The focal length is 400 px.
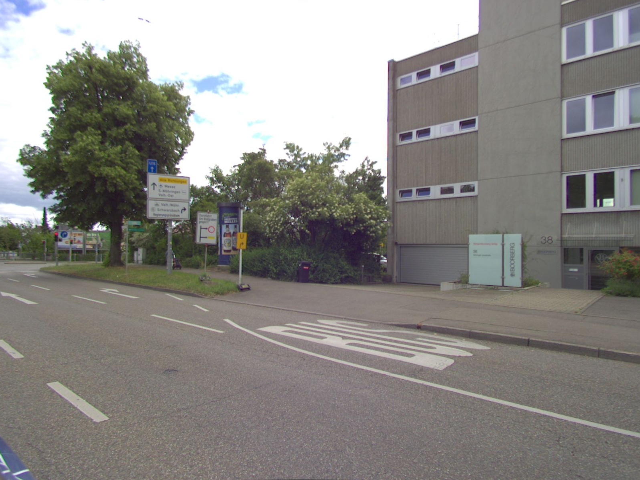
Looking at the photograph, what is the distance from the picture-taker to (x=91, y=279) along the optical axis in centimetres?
2157

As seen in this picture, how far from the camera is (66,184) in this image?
2249 cm

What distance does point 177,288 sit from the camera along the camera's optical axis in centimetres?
1563

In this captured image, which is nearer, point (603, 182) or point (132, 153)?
point (603, 182)

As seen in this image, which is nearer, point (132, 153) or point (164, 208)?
point (164, 208)

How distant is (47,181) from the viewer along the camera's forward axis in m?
24.6

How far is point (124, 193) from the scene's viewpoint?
75.7 feet

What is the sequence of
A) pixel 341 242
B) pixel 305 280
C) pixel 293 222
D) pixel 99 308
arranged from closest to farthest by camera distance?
pixel 99 308 < pixel 305 280 < pixel 293 222 < pixel 341 242

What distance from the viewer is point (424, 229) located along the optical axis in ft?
73.1

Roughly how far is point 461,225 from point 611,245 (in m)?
6.24

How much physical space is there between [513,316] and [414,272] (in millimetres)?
14043

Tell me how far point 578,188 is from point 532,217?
3.69 m

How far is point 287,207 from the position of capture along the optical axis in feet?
59.4

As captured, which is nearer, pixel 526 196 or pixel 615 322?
pixel 615 322

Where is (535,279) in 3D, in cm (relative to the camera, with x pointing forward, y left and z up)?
(1551, -818, -147)

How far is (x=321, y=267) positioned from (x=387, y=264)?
993cm

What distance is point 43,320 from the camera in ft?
28.0

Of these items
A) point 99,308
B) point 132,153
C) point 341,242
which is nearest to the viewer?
point 99,308

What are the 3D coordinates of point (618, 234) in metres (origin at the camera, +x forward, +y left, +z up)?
(16.75, -12.15, 0.23)

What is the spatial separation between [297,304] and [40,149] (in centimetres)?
2104

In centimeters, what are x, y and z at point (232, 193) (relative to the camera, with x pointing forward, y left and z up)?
(3162, 704, 359)

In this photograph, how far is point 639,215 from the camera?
53.7ft

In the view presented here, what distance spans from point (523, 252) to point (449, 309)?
5289mm
